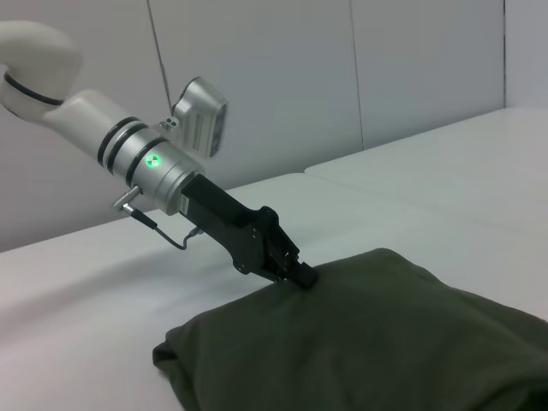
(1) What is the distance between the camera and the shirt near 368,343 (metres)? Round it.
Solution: approximately 0.41 m
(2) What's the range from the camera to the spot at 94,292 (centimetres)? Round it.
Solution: approximately 61 cm
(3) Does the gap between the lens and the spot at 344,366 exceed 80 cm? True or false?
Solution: false
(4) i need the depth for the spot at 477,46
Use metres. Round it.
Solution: approximately 1.19 m
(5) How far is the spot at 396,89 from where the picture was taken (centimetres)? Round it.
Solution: approximately 113 cm
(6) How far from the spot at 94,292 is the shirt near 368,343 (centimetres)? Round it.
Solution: approximately 35 cm
